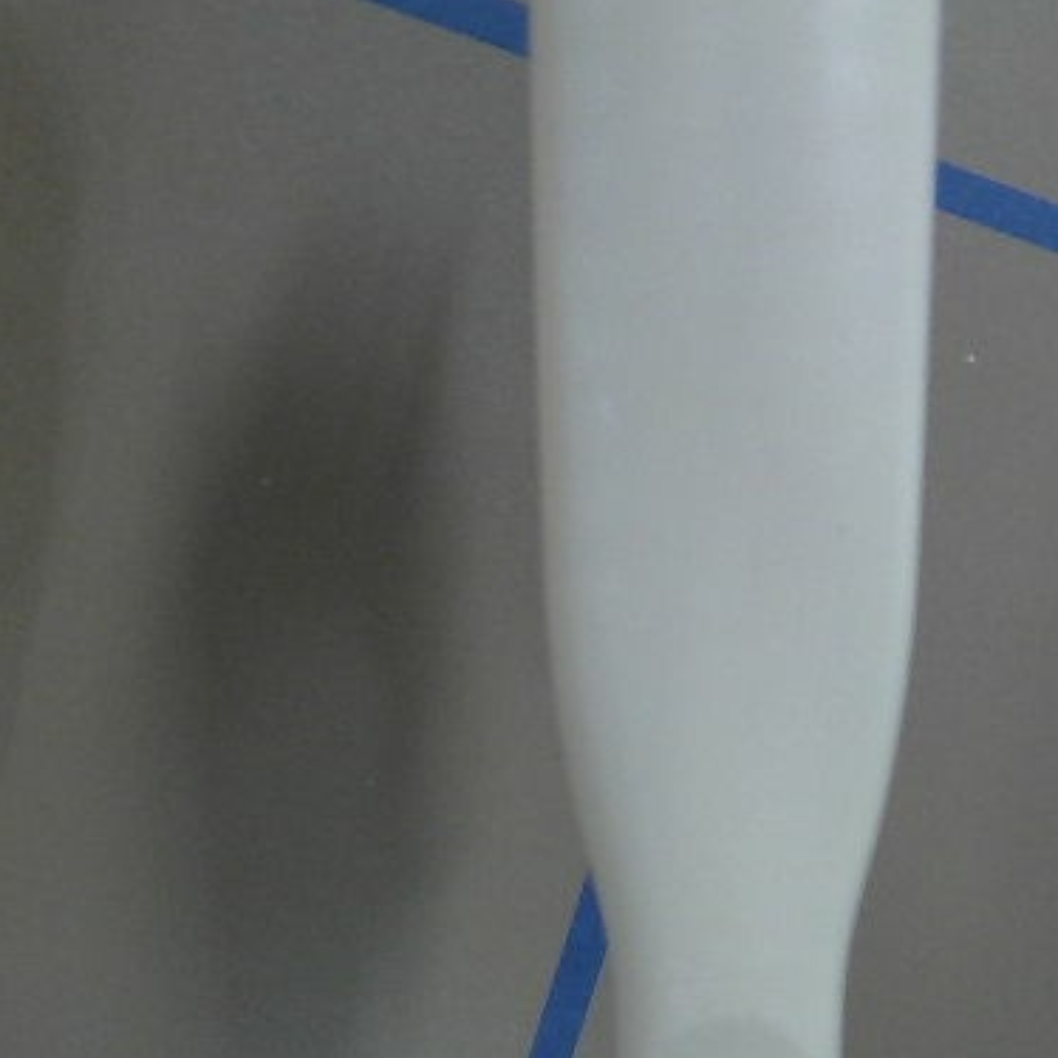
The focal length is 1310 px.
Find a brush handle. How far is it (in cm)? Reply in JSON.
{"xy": [734, 108], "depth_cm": 10.8}
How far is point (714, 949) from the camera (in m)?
0.117
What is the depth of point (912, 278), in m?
0.117
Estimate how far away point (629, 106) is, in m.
0.110
